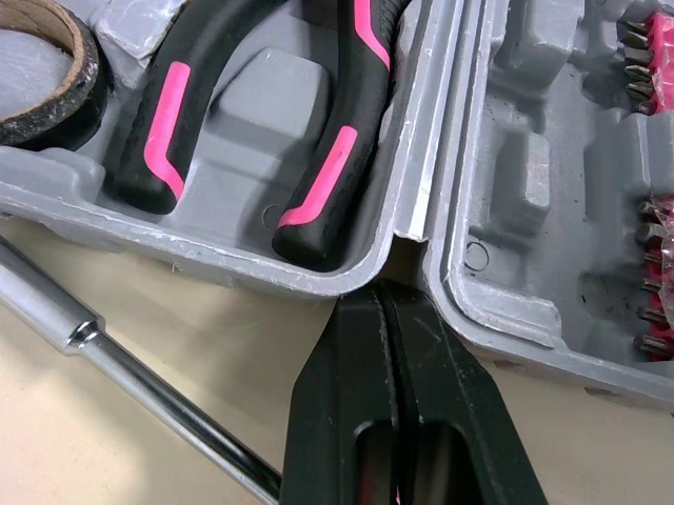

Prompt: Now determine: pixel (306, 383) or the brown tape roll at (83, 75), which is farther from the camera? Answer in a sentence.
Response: It's the brown tape roll at (83, 75).

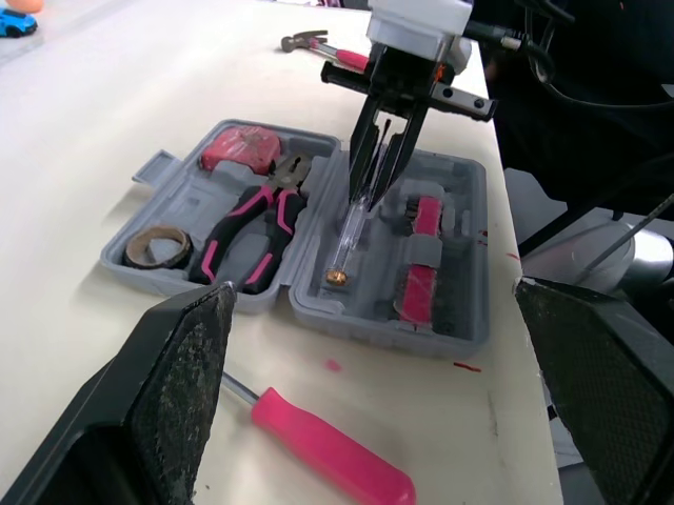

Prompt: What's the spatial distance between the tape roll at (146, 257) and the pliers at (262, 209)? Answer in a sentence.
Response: The distance is about 8.6 cm.

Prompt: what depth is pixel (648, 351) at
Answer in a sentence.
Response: It's about 6.4 cm away.

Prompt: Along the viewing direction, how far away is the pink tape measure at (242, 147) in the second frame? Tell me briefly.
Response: Depth: 35.1 cm.

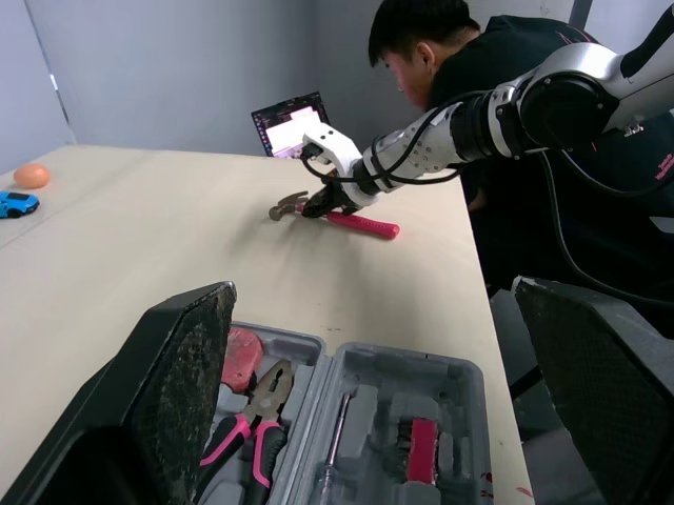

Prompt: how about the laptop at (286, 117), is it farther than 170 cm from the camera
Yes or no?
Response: No

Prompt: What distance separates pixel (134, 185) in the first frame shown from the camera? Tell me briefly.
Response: 8.4 cm from the camera.

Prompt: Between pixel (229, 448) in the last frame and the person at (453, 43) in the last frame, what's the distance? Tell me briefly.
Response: ~86.3 cm

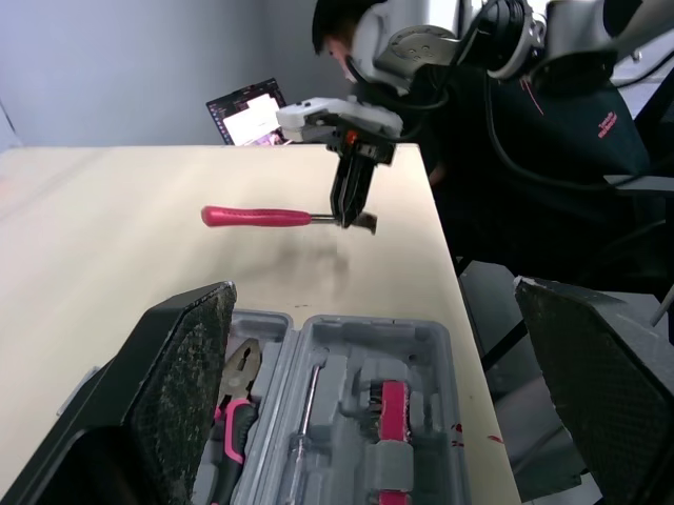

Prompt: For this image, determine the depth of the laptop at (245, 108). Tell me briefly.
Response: Around 103.8 cm.

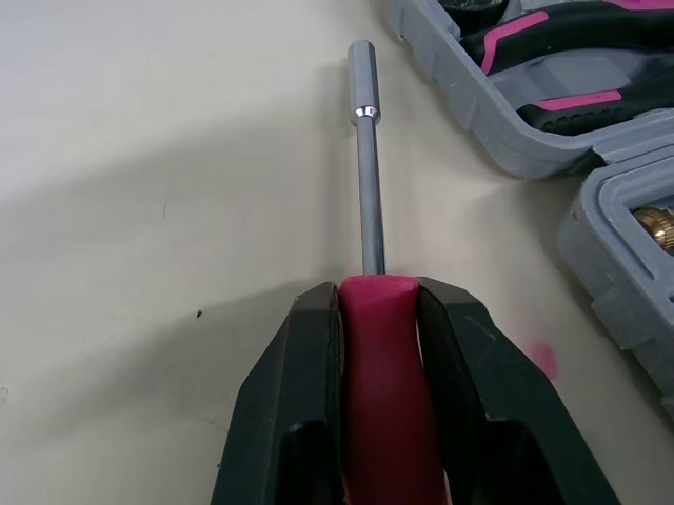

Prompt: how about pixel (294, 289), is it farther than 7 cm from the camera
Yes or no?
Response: Yes

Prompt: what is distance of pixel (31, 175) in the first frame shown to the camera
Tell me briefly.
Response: Looks like 7.4 cm.

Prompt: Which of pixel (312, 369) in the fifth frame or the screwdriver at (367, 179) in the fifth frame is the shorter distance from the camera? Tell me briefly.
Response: Pixel (312, 369) in the fifth frame, it seems.

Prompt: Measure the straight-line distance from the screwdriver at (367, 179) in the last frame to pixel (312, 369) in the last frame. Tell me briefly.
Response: 6.3 cm or so.

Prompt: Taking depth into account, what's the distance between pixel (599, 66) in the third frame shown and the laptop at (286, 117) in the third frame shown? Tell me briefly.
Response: Just about 85.1 cm.

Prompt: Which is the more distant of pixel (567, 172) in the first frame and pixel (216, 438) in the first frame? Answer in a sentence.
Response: That's pixel (567, 172) in the first frame.

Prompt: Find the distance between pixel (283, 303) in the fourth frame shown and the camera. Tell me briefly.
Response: Close to 38.5 cm.

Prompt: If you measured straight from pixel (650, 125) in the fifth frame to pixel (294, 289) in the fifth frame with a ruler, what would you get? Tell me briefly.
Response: 10.9 cm or so.

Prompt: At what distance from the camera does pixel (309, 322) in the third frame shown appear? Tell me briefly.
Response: Roughly 39.2 cm from the viewpoint.

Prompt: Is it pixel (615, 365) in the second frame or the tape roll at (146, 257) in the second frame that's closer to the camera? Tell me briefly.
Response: pixel (615, 365) in the second frame

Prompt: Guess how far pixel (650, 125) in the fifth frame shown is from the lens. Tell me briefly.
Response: Looks like 11.5 cm.

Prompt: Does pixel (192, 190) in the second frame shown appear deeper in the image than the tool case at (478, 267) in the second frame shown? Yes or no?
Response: Yes

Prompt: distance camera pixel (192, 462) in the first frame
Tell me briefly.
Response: 8.3 cm, roughly.

